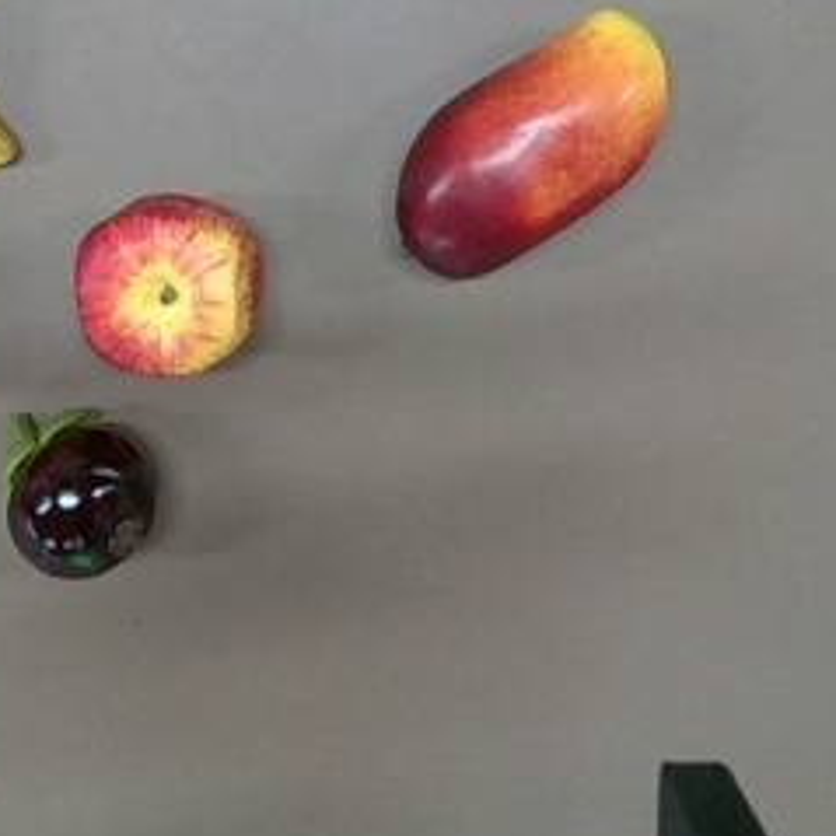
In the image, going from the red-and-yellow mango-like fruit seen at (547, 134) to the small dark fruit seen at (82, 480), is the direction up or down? Down.
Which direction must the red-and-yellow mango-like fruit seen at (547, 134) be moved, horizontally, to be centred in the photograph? Left.
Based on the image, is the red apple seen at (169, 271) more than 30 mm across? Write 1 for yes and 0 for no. 1
